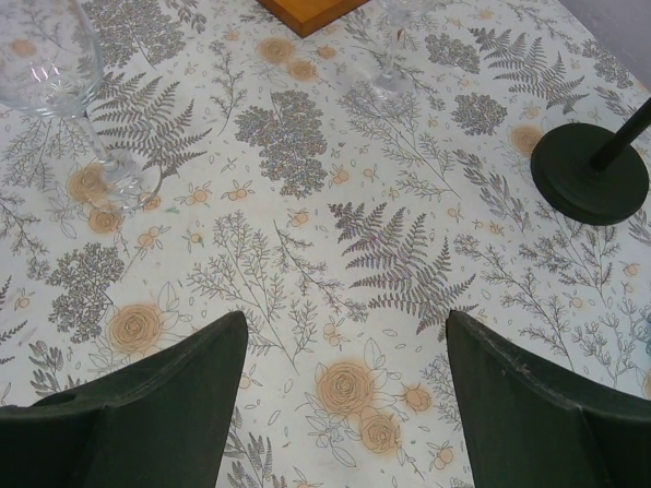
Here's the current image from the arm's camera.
Query: distance from fingertips to the patterned cloth at (x=309, y=213)?
Result: About 25.2 cm.
Query: Quick one: depth of the black microphone stand at (x=588, y=171)?
Result: About 41.2 cm.
Query: Left or right of the claw is the black microphone stand at (x=588, y=171)?
Result: Right.
